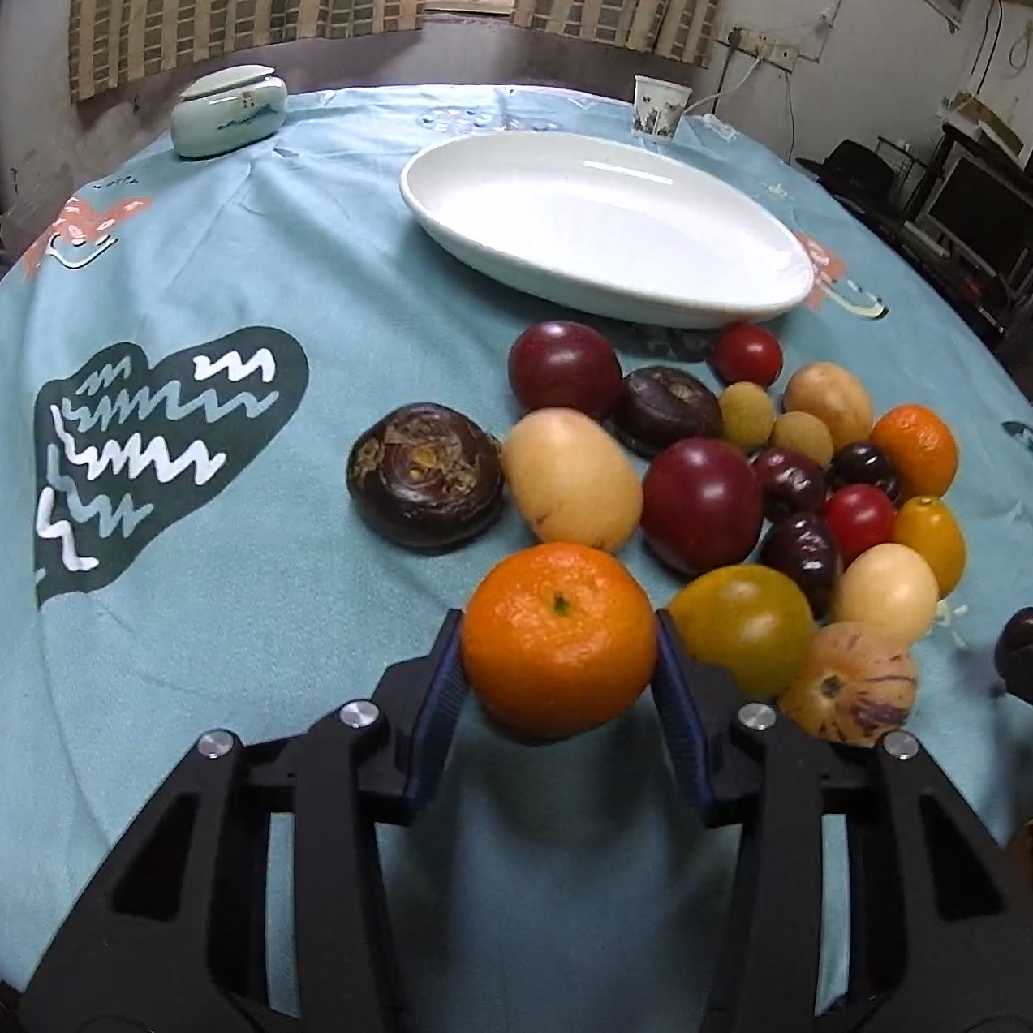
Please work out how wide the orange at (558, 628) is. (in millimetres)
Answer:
43 millimetres
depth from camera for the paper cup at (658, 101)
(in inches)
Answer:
17.9 inches
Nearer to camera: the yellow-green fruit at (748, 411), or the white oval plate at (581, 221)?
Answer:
the yellow-green fruit
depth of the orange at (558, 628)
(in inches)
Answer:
3.8 inches
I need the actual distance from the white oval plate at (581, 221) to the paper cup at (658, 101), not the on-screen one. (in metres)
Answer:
0.361 metres
